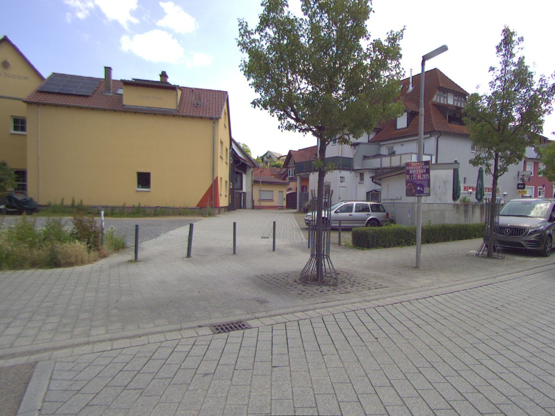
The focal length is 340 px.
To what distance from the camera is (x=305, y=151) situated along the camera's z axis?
57009mm

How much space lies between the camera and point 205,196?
23.0m

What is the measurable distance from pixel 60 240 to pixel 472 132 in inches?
463

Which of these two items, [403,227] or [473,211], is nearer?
[403,227]

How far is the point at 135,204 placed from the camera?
22797mm

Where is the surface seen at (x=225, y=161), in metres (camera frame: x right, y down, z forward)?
(-4.63, -4.03, 30.99)

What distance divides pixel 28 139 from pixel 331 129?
22.8 m

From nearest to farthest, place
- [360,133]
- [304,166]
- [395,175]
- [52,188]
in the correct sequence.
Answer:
[360,133], [395,175], [52,188], [304,166]

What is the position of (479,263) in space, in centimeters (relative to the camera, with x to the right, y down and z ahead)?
(551, 145, 898)

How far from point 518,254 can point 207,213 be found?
17794 mm

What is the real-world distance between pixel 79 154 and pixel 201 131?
784 centimetres

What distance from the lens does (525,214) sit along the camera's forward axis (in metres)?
11.5

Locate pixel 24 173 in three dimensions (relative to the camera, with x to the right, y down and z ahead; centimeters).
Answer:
(-1899, -250, 2696)

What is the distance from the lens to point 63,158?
22760 millimetres

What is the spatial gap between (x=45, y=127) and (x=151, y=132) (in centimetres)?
619

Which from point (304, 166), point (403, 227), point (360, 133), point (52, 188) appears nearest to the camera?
point (360, 133)

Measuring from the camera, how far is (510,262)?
9.36 metres

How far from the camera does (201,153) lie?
80.5ft

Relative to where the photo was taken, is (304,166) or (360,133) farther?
(304,166)

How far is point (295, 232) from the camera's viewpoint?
49.4 ft

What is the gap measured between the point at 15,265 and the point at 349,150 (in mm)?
29215

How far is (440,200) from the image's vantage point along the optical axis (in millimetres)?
15810

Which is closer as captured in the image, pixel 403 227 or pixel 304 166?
pixel 403 227
